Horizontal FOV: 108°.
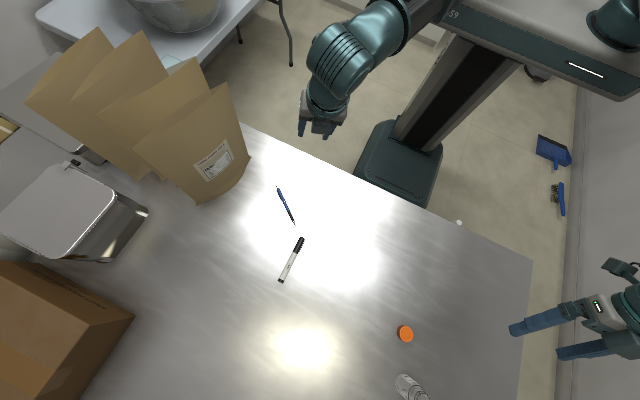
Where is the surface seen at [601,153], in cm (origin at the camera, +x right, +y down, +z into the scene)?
(201.4, -33.3, 168.1)

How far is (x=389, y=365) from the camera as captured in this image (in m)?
0.603

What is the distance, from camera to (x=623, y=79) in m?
0.575

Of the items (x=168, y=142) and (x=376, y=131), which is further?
(x=376, y=131)

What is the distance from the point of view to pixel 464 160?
1.766 metres

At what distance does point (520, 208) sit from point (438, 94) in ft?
3.965

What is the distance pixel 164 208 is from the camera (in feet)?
2.215

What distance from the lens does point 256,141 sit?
0.779 meters

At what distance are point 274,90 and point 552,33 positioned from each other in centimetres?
159.4

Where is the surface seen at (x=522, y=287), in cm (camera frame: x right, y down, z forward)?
(61.0, 26.3, 70.8)

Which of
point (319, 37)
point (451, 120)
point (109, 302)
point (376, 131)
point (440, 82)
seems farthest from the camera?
point (376, 131)

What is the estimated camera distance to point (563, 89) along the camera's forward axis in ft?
7.038

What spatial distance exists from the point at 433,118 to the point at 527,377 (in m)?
1.530

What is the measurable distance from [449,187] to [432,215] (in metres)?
1.085

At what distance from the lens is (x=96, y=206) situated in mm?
520

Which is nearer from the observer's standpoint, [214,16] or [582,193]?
[214,16]

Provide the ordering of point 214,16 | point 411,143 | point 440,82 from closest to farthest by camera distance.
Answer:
point 214,16
point 440,82
point 411,143

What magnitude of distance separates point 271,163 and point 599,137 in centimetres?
247.3

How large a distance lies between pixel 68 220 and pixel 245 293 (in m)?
0.416

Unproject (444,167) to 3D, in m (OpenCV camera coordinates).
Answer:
(0.915, -0.239, 1.727)

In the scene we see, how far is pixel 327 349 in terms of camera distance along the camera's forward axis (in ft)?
1.969

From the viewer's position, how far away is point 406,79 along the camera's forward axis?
198.2 centimetres

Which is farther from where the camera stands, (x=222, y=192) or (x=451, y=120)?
(x=451, y=120)
